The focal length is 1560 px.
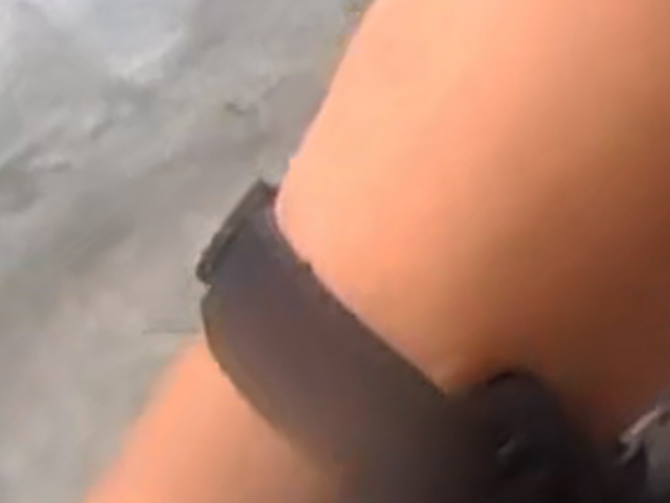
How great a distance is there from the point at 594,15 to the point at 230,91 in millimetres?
867

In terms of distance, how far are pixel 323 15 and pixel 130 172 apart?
174 mm

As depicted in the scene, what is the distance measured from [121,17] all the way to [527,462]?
87.7cm

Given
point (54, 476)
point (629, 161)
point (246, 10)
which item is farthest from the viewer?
point (246, 10)

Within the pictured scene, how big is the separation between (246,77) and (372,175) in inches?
33.85

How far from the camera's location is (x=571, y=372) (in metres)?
0.229

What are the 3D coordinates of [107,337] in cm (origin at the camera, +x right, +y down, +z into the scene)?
(-14.9, 5.6, 102.2)

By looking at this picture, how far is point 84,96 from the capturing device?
1.044 metres

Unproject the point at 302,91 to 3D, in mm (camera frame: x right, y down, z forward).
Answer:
(-22, -110, 1089)

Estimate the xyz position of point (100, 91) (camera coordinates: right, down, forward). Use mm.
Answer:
(-155, -105, 1045)

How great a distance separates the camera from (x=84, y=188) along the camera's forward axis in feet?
3.445

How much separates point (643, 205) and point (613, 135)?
0.011 metres

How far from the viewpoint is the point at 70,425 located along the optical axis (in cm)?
99.2

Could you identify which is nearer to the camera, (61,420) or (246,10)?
(61,420)

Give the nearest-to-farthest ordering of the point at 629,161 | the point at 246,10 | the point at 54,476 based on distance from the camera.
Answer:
the point at 629,161, the point at 54,476, the point at 246,10

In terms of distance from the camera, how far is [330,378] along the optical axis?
236mm

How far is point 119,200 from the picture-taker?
3.473 ft

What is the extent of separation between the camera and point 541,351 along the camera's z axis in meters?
0.225

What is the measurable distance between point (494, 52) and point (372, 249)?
3.2 centimetres

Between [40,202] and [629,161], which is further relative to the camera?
[40,202]

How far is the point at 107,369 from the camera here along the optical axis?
1005 mm

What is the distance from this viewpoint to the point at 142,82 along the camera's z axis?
1.049 meters

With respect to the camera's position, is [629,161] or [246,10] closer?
[629,161]
